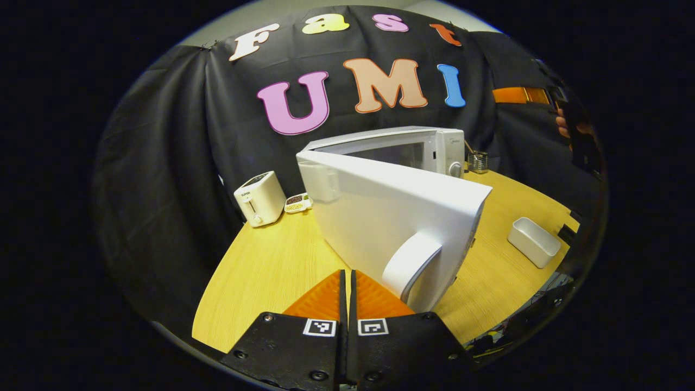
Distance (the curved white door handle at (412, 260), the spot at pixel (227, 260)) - 49.2 cm
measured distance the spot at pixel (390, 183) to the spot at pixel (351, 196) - 6.9 cm
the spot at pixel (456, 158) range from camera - 37.0 cm
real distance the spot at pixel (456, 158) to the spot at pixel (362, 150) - 24.8 cm
